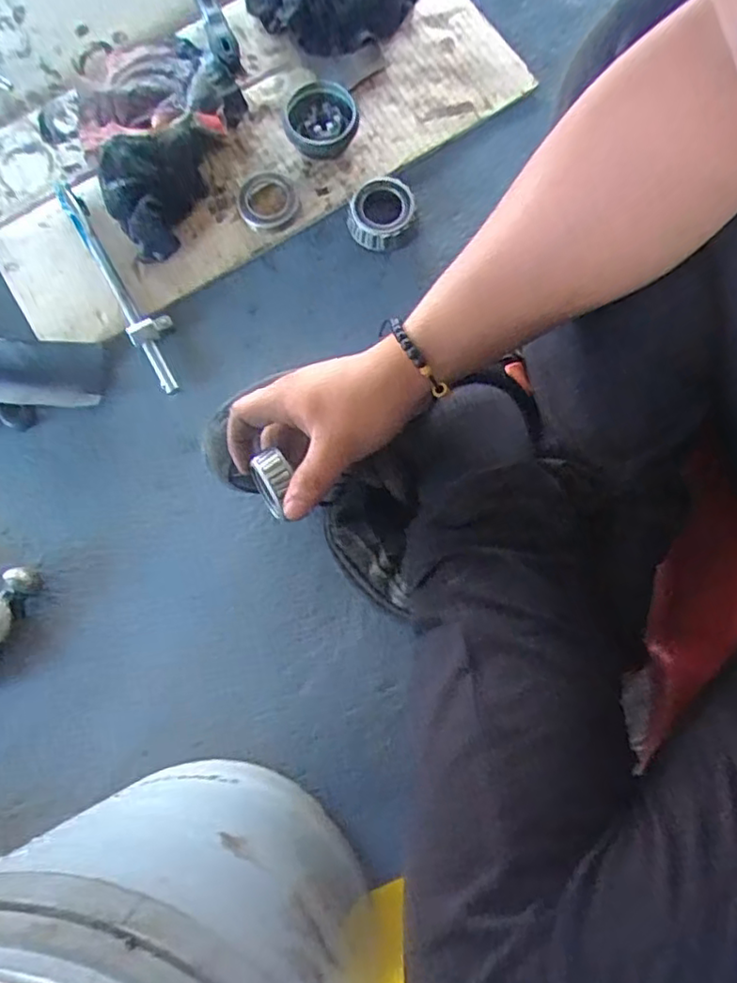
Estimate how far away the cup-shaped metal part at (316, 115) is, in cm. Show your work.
Endpoints: (321, 80), (321, 160)
Real size ≈ 7.9 cm
Size in the image = 160 - 80 = 80 px
Focal length ≈ 640 px
Depth = focal length × real size / size in the image = 640 × 7.9 / 80 = 63.2 cm
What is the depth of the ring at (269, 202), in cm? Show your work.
Endpoints: (237, 202), (300, 202)
Real size ≈ 6.3 cm
Size in the image = 300 - 237 = 63 px
Depth = focal length × real size / size in the image = 640 × 6.3 / 63 = 64.0 cm
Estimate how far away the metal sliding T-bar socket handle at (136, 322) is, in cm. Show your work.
Endpoints: (56, 197), (177, 383)
Real size ≈ 21.4 cm
Size in the image = √((177 - 56)² + (383 - 197)²) = 222 px
Depth = focal length × real size / size in the image = 640 × 21.4 / 222 = 61.7 cm
